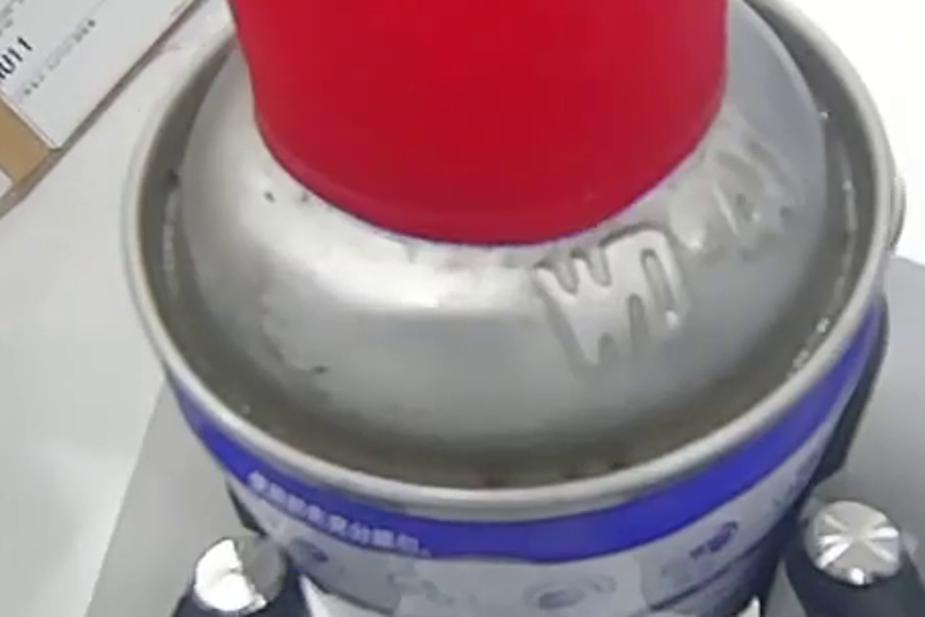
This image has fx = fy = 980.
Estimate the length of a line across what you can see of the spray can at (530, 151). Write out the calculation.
Real size ~ 6.3 cm
Edge pixels: (131, 268), (841, 60)
Apparent size = sqrt((841 - 131)**2 + (268 - 60)**2) = 740 px
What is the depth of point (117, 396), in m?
0.274
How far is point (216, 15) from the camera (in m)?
0.343
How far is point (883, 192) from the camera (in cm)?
7.8
